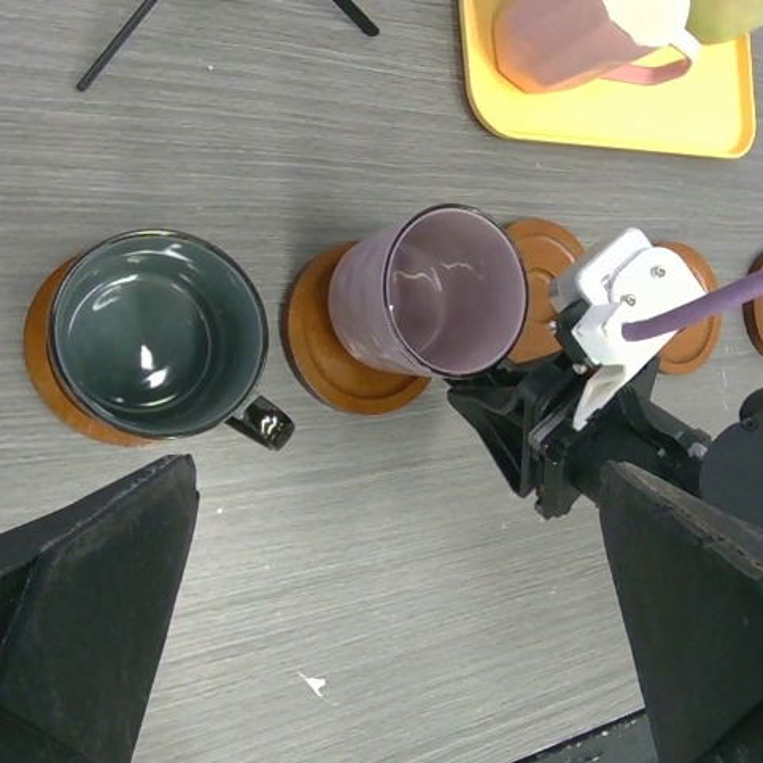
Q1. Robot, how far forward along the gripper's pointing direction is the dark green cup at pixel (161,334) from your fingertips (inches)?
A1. Around 7 inches forward.

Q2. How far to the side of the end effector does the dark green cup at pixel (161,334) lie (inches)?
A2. Should be 5 inches to the left.

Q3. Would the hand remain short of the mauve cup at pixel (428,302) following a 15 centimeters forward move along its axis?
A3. Yes.

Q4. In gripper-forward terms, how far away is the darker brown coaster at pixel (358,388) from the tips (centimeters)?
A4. It's 19 centimeters.

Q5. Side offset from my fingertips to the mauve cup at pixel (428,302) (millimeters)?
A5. Close to 17 millimeters to the right.

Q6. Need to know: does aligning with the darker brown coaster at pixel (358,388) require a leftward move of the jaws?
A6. Yes.

